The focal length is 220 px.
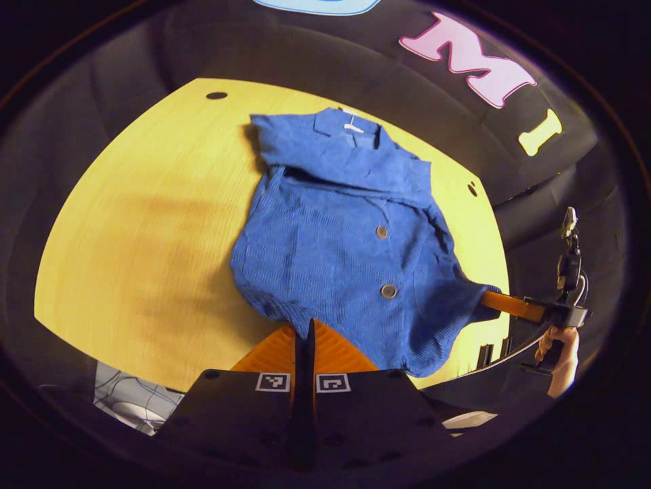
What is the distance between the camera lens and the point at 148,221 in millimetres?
227

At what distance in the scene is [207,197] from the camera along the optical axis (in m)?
0.275

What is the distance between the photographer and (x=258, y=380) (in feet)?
0.222

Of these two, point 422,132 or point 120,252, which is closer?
point 120,252

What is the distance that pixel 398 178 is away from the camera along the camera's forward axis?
399 mm

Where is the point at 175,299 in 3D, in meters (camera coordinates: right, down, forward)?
(-0.179, 0.075, 0.209)

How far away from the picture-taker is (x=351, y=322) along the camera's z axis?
0.878ft

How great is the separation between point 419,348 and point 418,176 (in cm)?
38.4

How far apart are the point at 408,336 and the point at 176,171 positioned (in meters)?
0.463

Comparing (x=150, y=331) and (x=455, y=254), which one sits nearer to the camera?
(x=150, y=331)

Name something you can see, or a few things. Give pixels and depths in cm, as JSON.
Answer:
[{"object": "round yellow wooden table", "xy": [142, 231], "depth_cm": 21.9}, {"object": "blue ribbed buttoned garment", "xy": [338, 231], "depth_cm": 32.1}]

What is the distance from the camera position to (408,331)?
283 mm

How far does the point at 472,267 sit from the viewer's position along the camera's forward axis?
17.10 inches

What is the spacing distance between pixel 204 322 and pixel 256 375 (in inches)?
7.32

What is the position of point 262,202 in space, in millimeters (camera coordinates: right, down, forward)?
(-89, -69, 292)

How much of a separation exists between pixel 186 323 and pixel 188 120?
1.463 ft

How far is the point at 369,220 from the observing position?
346 millimetres
